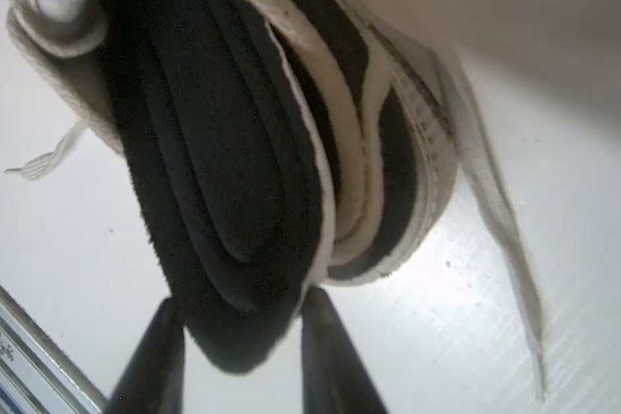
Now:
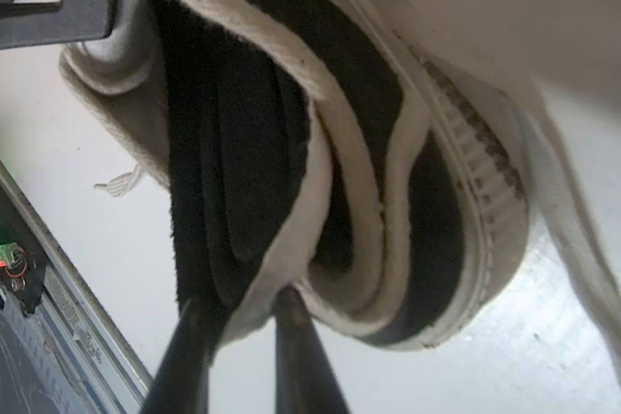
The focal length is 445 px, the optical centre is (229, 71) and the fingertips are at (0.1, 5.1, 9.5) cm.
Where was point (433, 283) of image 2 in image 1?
[394, 214]
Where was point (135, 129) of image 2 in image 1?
[90, 96]
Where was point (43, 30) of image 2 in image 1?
out of view
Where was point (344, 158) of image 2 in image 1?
[330, 100]
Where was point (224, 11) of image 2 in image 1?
out of view
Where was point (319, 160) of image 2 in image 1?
[302, 102]
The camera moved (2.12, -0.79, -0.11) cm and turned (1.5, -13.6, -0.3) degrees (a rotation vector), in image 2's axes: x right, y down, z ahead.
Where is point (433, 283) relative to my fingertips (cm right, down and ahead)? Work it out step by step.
Same point in image 1: (394, 214)
Lens distortion: small
With the camera's turn undone = (394, 214) rotated by (-1.5, 13.6, 0.3) degrees = (530, 248)
Shift in x = 530 - 433 = 97 px
Pixels from centre = 530 - 229 = 301 px
Depth = (focal length × move right - pixels from centre × move ahead) / shift = (445 × 2.12 - 301 × (-0.11)) / 97 = (943.4 - (-33.11)) / 97 = 976.51 / 97 = 10.1 cm
Right of the camera ≈ 4.6 cm
Down from the camera ≈ 4.5 cm
Offset = (right, down, depth) - fingertips = (4.6, 4.5, 10.1) - (0.1, 5.1, 9.5) = (4.5, -0.6, 0.6) cm
Is that point where the fingertips would close? maybe
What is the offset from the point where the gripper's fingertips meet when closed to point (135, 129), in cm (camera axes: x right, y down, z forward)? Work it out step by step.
Same point in image 1: (90, 96)
Lens distortion: small
With the camera's turn undone = (90, 96) rotated by (-1.5, 13.6, 0.3) degrees = (200, 106)
Shift in x = 200 - 135 = 65 px
Pixels from centre = 200 - 229 = -29 px
Depth = (focal length × move right - pixels from centre × move ahead) / shift = (445 × 2.12 - (-29) × (-0.11)) / 65 = (943.4 - 3.19) / 65 = 940.21 / 65 = 14.5 cm
Right of the camera ≈ -3.1 cm
Down from the camera ≈ 1.7 cm
Offset = (right, down, depth) - fingertips = (-3.1, 1.7, 14.5) - (0.1, 5.1, 9.5) = (-3.2, -3.4, 5.0) cm
Is that point where the fingertips would close? no
